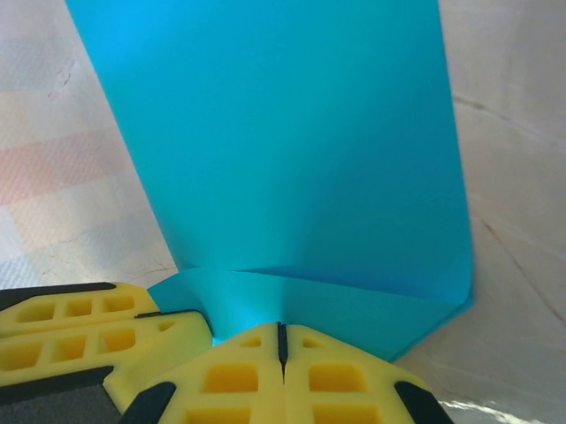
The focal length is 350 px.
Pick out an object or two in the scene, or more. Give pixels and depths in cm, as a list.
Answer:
- sheet [283,151]: 7.8 cm

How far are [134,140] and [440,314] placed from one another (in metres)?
0.102

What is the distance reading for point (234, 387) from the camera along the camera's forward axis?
7.3 centimetres

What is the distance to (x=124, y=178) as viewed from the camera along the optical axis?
0.130 meters

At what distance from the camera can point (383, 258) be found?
0.234 feet

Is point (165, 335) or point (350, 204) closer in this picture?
point (350, 204)

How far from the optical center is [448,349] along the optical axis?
71 mm

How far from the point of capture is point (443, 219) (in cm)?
6.1

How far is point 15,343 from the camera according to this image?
9.3 centimetres

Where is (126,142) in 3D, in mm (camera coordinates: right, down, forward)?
(-53, -24, 119)

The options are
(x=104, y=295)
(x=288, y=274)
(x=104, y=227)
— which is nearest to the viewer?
(x=288, y=274)

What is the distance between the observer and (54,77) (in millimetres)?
135

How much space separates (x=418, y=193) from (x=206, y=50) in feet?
0.187

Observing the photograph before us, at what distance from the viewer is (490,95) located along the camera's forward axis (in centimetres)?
5.1

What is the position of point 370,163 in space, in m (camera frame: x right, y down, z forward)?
(0.017, -0.009, 0.066)

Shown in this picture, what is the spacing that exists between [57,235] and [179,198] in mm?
144

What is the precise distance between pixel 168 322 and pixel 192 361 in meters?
0.042

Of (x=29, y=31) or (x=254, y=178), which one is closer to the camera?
(x=254, y=178)
